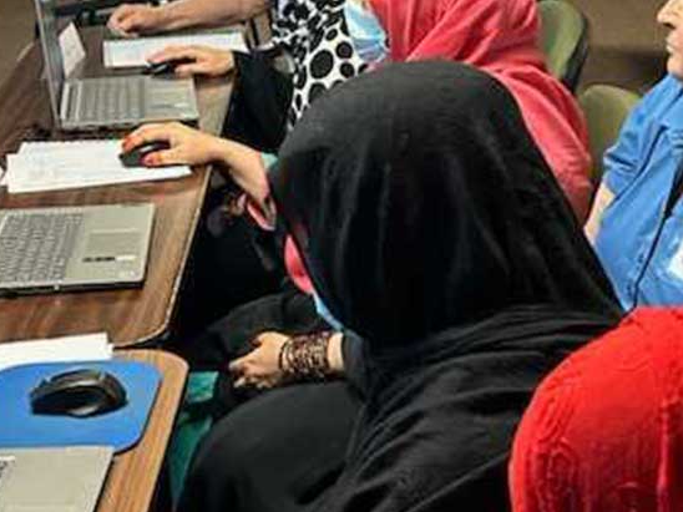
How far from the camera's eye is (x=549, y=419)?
2.60 feet

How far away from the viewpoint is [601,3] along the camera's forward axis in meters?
6.03

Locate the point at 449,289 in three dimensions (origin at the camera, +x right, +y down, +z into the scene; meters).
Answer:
(0.11, 0.03, 1.34)

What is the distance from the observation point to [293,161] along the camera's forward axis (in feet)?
4.69

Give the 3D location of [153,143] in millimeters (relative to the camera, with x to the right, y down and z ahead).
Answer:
(-304, -182, 2236)

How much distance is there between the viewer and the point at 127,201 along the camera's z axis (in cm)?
205

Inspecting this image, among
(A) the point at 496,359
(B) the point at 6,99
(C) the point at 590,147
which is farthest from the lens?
(B) the point at 6,99

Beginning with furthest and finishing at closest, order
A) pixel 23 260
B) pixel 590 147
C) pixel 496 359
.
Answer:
pixel 590 147 > pixel 23 260 > pixel 496 359

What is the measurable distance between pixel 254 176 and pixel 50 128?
1.45 feet

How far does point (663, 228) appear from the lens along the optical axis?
1.72 metres

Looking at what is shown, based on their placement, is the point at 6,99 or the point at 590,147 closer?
the point at 590,147

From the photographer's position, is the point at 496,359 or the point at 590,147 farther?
the point at 590,147

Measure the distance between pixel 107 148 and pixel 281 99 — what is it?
58 cm

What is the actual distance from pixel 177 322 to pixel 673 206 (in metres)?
0.78

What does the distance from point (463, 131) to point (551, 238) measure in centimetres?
14

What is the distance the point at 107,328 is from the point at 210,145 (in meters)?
0.60

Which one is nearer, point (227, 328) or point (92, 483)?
point (92, 483)

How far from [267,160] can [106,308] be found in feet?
2.00

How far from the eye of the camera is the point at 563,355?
1269mm

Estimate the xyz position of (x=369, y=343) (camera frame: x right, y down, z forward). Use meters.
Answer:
(0.03, 0.09, 1.44)

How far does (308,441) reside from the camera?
1756 millimetres

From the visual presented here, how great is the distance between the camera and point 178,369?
156cm

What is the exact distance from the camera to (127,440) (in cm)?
142
